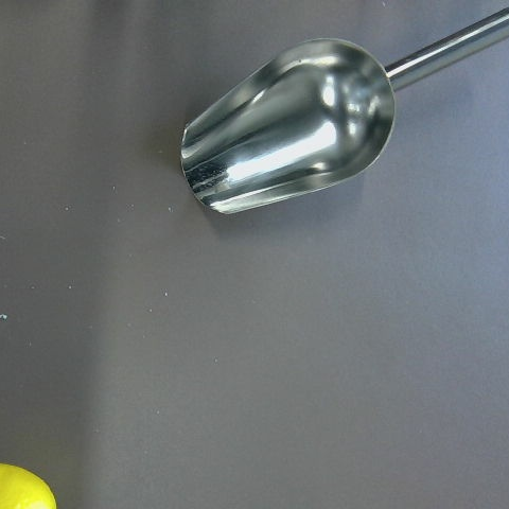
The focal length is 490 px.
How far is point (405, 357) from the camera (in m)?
0.37
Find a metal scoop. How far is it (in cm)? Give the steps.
Pixel: (293, 126)
Opposite edges: (324, 40), (380, 152)
Size in the image = √((380 − 324)² + (152 − 40)²) = 125 px
True size ≈ 8.4 cm
Depth = focal length × true size / size in the image = 490 × 8.4 / 125 = 32.9 cm
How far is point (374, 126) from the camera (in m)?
0.33
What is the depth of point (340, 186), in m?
0.37
